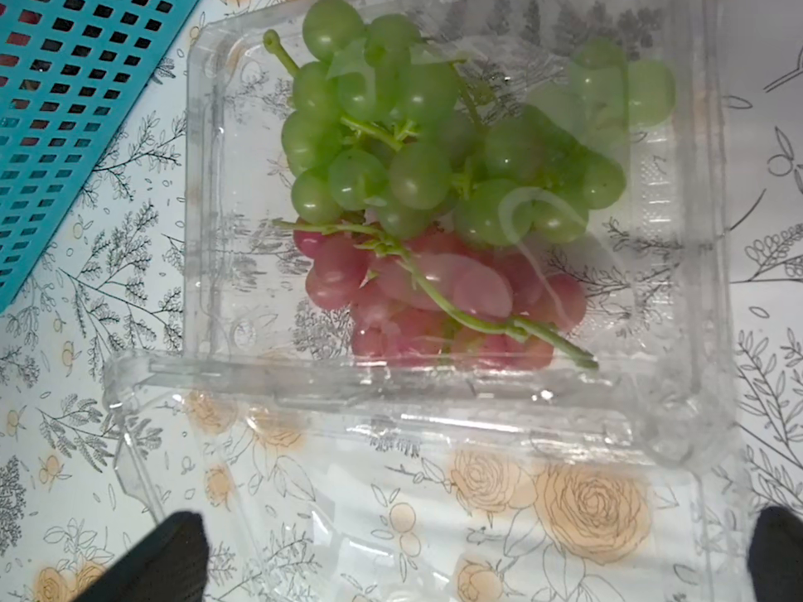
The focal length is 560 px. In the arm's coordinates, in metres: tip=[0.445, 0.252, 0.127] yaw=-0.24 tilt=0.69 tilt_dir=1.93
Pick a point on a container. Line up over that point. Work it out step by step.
Container: pixel (510, 7)
Where the gripper would land: (609, 407)
Gap right in the image ≈ -0.034 m
Gap up in the image ≈ 0.141 m
Image right, in the arm's axes = (cos(yaw), sin(yaw)) = (cos(-0.24), sin(-0.24)) = (0.971, -0.238)
Image up, in the arm's axes = (-sin(yaw), cos(yaw)) = (0.238, 0.971)
Move = gap right × image right + gap up × image up = -0.034 × (0.971, -0.238) + 0.141 × (0.238, 0.971) = (0.001, 0.145) m
Target = tip + move = (0.445, 0.252) + (0.001, 0.145) = (0.446, 0.397) m
Length of the move = √(0.001² + 0.145²) = 0.145 m
Already lined up (within 0.02 m)? 0.145 ≥ 0.02, so no
